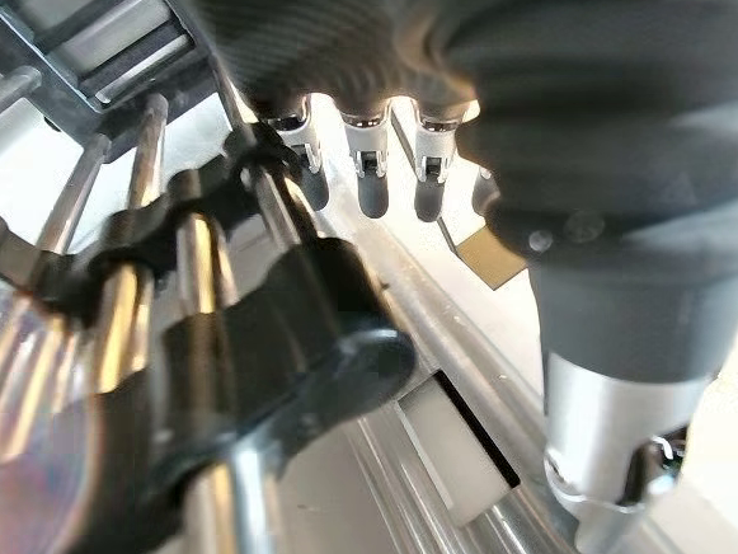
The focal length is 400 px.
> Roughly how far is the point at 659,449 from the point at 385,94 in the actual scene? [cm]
That's roughly 8.6 cm.
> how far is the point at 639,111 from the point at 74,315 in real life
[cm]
About 11.9 cm, straight-line.
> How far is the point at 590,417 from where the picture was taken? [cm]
About 6.9 cm.
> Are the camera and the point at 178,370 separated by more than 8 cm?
no
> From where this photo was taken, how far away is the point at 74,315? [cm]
That's 9.9 cm.
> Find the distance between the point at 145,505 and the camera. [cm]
Looks like 4.9 cm.
